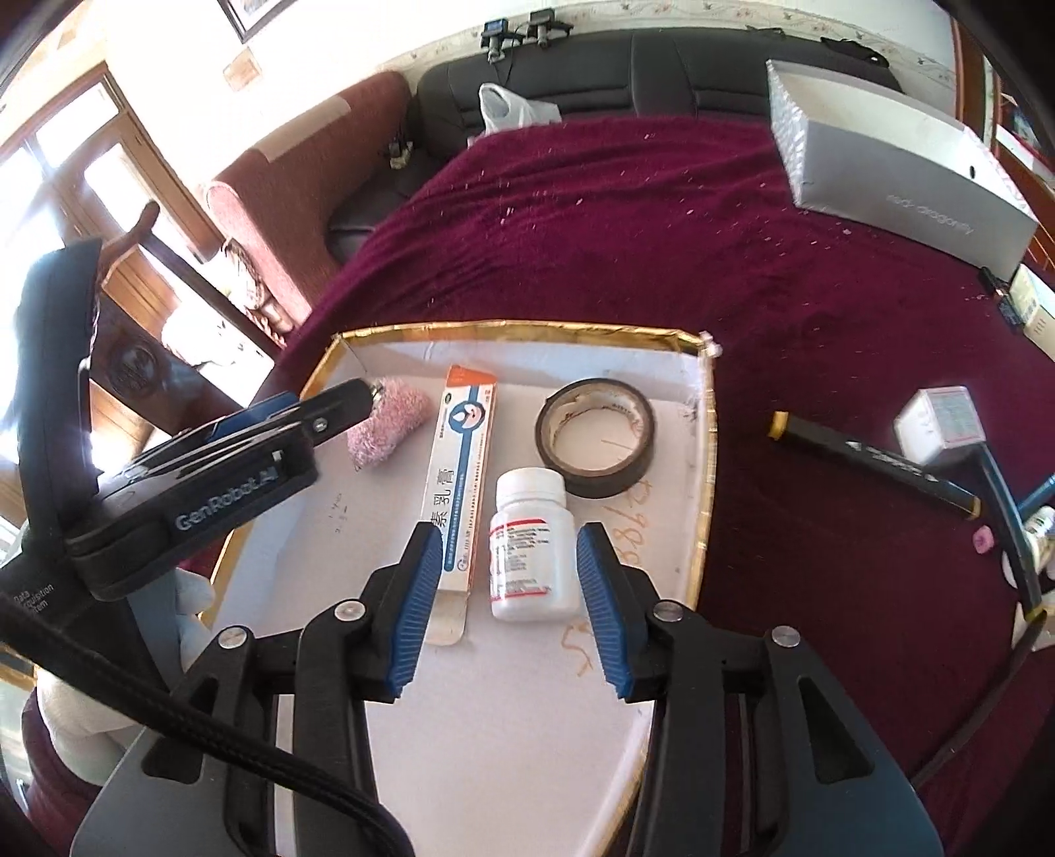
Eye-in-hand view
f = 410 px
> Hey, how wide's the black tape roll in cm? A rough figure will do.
5 cm
